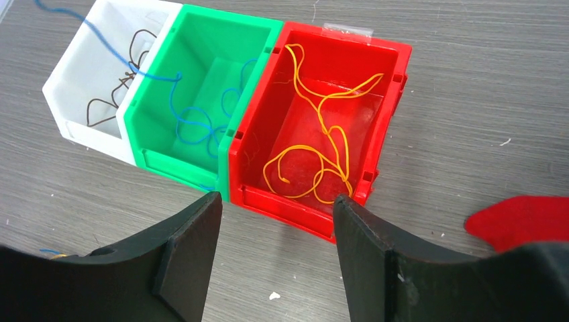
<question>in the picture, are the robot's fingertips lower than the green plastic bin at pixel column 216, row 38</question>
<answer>yes</answer>
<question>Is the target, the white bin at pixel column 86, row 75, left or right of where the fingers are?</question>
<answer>left</answer>
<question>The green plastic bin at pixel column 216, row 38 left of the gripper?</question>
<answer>yes</answer>
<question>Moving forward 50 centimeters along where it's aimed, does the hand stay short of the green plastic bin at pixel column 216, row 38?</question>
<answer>no</answer>
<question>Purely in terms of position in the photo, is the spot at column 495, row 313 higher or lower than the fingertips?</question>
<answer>lower</answer>
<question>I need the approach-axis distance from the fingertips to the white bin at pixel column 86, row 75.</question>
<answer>22.6 centimeters</answer>
